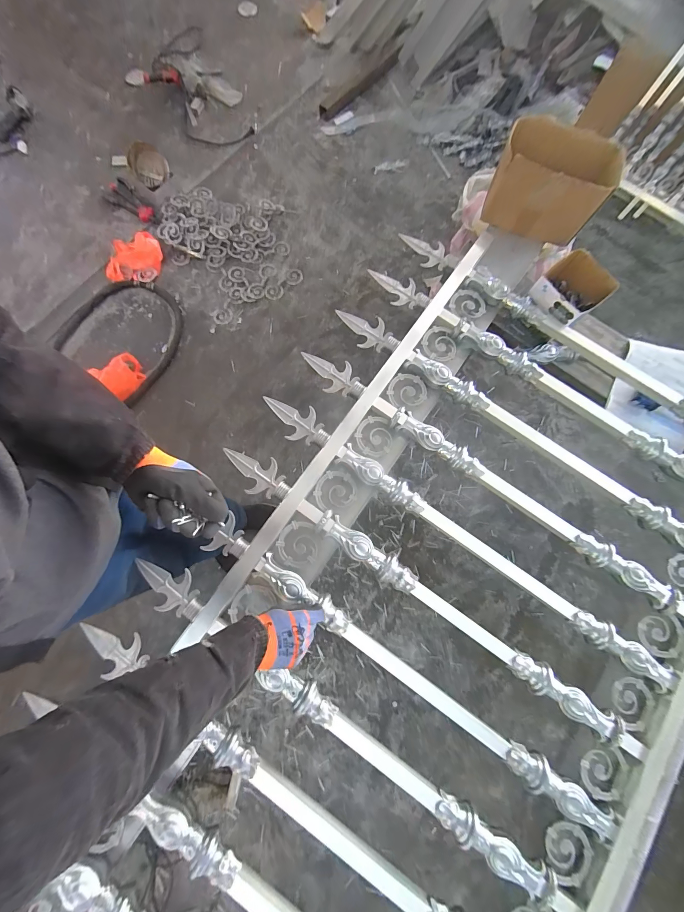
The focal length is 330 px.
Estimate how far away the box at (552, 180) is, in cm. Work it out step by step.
Endpoints: (576, 126), (533, 241)
Real size ~ 29.2 cm
Size in pixels = sqrt((576 - 533)**2 + (241 - 126)**2) = 123 px
Depth = focal length * real size / size in pixels = 330 * 29.2 / 123 = 78.3 cm
